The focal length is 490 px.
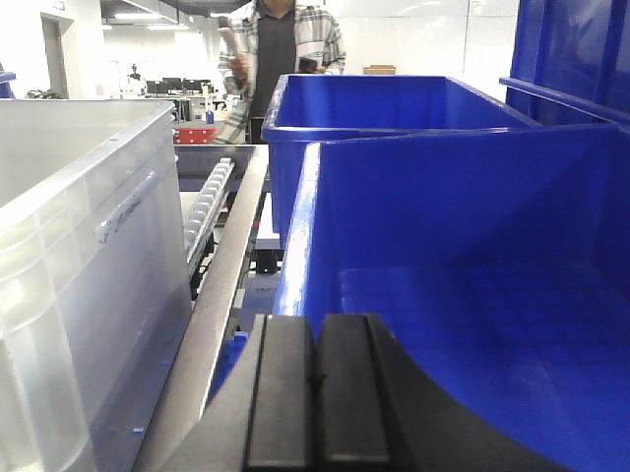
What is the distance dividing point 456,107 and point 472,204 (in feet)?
1.37

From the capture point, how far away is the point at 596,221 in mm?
558

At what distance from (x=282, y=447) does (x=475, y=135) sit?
50.8cm

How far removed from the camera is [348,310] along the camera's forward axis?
1.676 feet

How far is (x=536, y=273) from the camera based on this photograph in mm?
570

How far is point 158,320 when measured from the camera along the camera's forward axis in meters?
0.43

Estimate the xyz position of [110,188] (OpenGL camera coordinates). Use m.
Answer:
(-0.125, 0.020, -0.302)

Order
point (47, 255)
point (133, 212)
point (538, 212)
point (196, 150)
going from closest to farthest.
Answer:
point (47, 255)
point (133, 212)
point (538, 212)
point (196, 150)

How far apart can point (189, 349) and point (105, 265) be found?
0.17 metres

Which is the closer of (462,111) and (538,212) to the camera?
(538,212)

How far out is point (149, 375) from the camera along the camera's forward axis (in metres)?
0.40

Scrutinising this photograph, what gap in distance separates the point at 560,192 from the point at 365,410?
54.5 cm

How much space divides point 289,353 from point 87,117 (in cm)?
41.4

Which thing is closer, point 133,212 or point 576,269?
point 133,212

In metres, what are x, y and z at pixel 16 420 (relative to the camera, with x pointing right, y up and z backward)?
(-0.140, -0.094, -0.232)

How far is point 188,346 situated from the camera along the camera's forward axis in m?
0.45

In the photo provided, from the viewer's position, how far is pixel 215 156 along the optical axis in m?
1.04

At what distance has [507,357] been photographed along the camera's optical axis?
437mm

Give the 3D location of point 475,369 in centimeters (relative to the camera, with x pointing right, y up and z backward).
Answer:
(13.8, -12.8, -42.4)

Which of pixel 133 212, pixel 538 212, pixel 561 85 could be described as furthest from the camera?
pixel 561 85

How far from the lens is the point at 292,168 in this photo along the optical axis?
60.6cm

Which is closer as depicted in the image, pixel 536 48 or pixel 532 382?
pixel 532 382

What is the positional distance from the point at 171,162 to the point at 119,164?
0.14 metres
